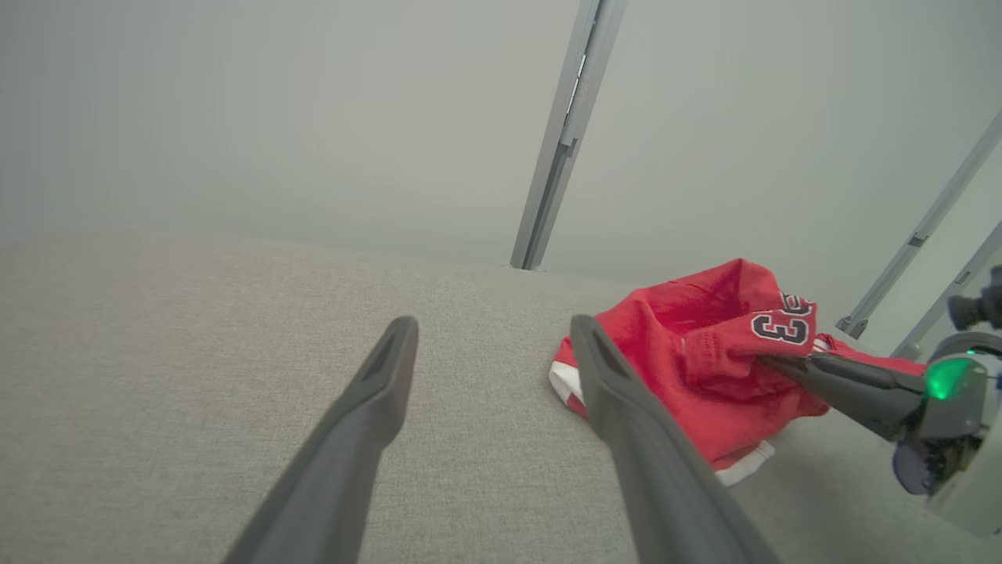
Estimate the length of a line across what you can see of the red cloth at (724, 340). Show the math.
Physical size ≈ 12.2 cm
Endpoints: (684, 278), (781, 428)
Size in the image = √((781 - 684)² + (428 - 278)²) = 179 px
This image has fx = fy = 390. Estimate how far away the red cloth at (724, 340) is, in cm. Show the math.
Depth = focal length × physical size / size in the image = 390 × 12.2 / 179 = 26.6 cm
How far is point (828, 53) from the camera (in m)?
0.691
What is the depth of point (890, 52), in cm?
70.1
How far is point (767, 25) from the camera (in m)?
0.659
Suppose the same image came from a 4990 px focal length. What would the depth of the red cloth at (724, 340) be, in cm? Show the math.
Depth = focal length × physical size / size in the image = 4990 × 12.2 / 179 = 340.1 cm
